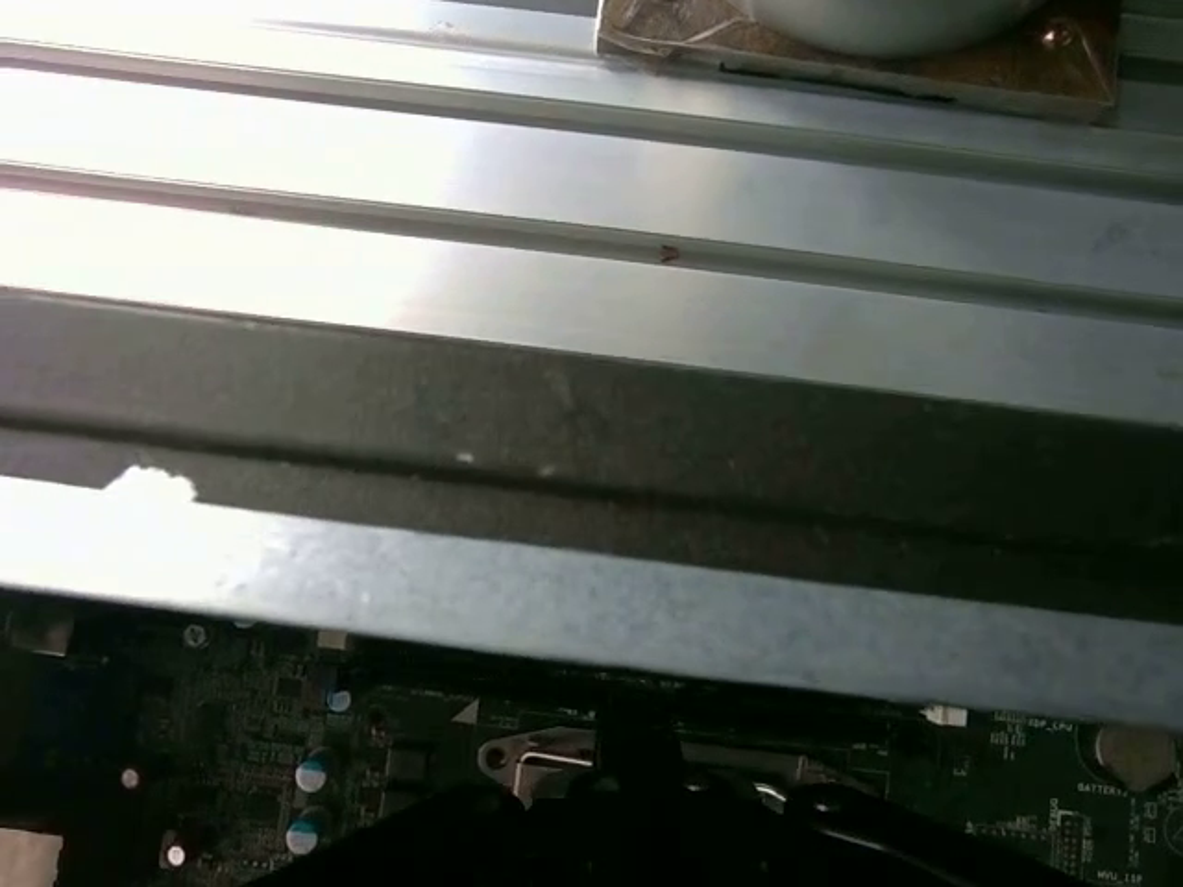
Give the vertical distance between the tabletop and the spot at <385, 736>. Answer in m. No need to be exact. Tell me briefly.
Measured up from the tabletop, the spot at <385, 736> is at 0.02 meters.

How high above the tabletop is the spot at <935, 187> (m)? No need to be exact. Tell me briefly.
Relative to the tabletop, the height of the spot at <935, 187> is 0.00 meters.

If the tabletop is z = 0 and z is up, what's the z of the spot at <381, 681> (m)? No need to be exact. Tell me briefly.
The spot at <381, 681> is 0.02 meters above the tabletop.

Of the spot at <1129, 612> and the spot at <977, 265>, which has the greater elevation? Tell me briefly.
Of the spot at <1129, 612> and the spot at <977, 265>, the spot at <1129, 612> is higher.

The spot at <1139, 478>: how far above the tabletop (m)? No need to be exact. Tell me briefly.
Relative to the tabletop, the height of the spot at <1139, 478> is 0.17 meters.

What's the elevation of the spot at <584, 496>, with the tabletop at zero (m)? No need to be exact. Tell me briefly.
Measured up from the tabletop, the spot at <584, 496> is at 0.17 meters.

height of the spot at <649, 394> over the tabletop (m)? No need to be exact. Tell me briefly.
The spot at <649, 394> is 0.17 meters above the tabletop.

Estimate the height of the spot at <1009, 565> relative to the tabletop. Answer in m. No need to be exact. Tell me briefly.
Measured up from the tabletop, the spot at <1009, 565> is at 0.17 meters.

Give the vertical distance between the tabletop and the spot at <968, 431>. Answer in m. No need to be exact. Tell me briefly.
The spot at <968, 431> is 0.17 meters above the tabletop.

